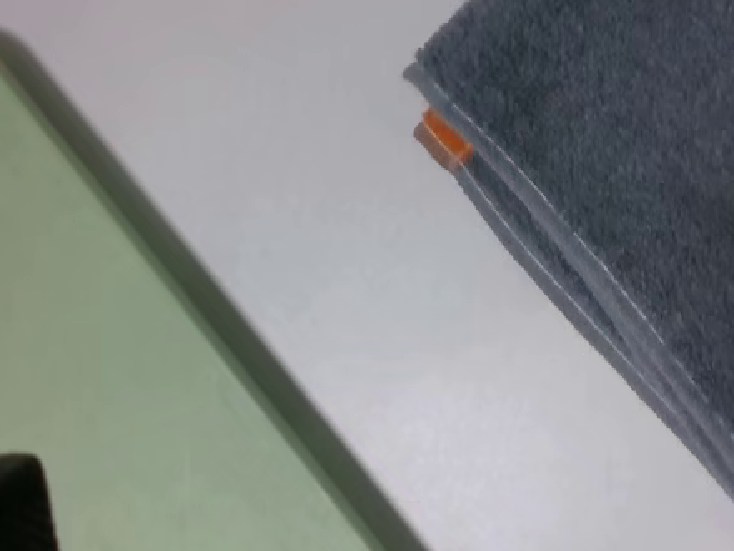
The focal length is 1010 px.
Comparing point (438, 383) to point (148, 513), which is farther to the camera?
point (438, 383)

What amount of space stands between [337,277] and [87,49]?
0.12 metres

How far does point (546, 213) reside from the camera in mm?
272

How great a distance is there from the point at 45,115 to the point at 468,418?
0.610 feet

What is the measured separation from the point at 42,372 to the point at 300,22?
0.15 meters

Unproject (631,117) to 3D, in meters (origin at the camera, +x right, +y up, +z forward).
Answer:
(0.070, 0.042, 0.265)

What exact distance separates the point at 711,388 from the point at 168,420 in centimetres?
17.8

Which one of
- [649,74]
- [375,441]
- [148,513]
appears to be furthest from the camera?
[375,441]

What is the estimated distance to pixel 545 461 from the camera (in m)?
0.29

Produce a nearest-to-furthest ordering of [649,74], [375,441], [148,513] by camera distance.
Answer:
1. [148,513]
2. [649,74]
3. [375,441]

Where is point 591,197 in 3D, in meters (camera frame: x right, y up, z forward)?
(0.060, 0.021, 0.268)

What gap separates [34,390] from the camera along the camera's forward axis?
1.199ft

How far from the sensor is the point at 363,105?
0.32 metres

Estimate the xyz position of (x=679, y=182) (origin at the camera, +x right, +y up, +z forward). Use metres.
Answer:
(0.082, 0.024, 0.261)

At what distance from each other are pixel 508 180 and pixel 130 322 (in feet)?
0.47

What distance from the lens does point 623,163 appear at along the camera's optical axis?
26.6 cm

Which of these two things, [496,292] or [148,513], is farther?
[496,292]

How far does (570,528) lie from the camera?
0.29 meters

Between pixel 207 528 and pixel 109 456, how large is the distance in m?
0.04

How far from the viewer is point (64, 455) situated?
36.1 centimetres

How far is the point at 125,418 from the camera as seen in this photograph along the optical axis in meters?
0.35

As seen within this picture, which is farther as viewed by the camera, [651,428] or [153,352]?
[153,352]

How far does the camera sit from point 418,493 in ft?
1.01
